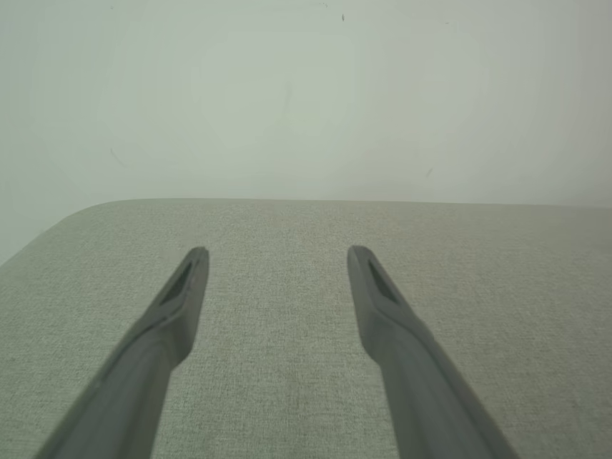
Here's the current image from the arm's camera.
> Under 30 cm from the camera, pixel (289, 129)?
no
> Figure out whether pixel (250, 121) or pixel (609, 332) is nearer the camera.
pixel (609, 332)
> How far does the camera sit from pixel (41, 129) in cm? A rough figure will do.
60
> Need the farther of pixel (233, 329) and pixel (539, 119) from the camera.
pixel (539, 119)
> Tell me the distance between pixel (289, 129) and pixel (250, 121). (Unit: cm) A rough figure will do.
7
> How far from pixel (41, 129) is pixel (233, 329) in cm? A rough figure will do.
62
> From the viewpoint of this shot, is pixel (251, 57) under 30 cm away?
no
